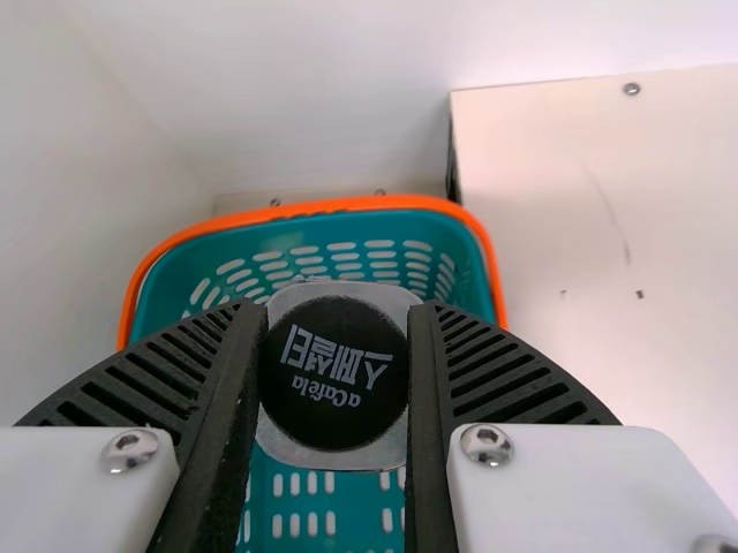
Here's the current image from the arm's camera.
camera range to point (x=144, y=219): 48.6 cm
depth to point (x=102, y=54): 40.6 cm
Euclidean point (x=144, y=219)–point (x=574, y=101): 45.8 cm
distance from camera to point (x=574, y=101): 42.9 cm
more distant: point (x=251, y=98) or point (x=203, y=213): Point (x=203, y=213)
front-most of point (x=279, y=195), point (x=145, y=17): Point (x=145, y=17)
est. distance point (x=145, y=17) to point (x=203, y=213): 25.3 cm
